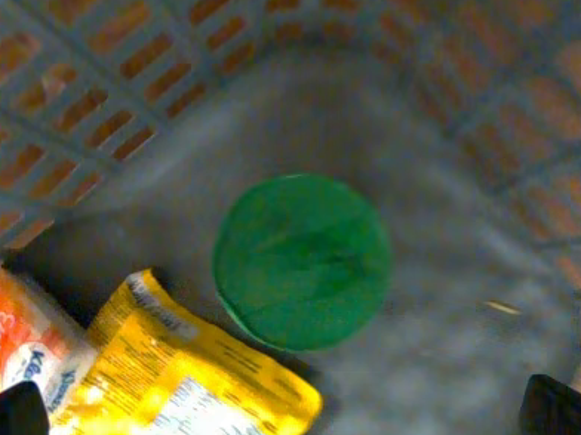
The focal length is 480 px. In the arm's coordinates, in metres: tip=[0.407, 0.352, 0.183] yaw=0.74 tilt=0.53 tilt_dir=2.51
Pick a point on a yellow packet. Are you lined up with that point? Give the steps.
Yellow packet: at (186, 415)
Spot straight below the gripper: (312, 338)
Offset right in the picture ~ -0.066 m
Offset up in the picture ~ -0.047 m
Picture right, in the arm's axes = (cos(yaw), sin(yaw)) = (cos(0.74), sin(0.74)) = (0.738, 0.674)
Picture up, in the arm's axes = (-sin(yaw), cos(yaw)) = (-0.674, 0.738)
Move = offset right * picture right + offset up * picture up = -0.066 * (0.738, 0.674) + (-0.047) * (-0.674, 0.738) = (-0.017, -0.079) m
Target = tip + move = (0.407, 0.352) + (-0.017, -0.079) = (0.390, 0.273) m
Length of the move = sqrt((-0.017)**2 + (-0.079)**2) = 0.081 m
Lined up (within 0.02 m)? 0.081 >= 0.02, so no
